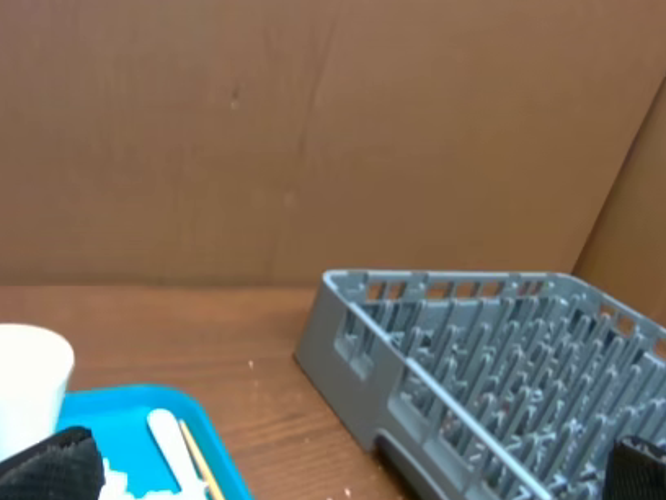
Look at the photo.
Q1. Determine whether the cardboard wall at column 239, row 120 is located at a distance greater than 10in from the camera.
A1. Yes

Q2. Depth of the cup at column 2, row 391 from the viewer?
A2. 12.5in

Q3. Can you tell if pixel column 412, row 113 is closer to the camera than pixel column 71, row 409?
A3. No

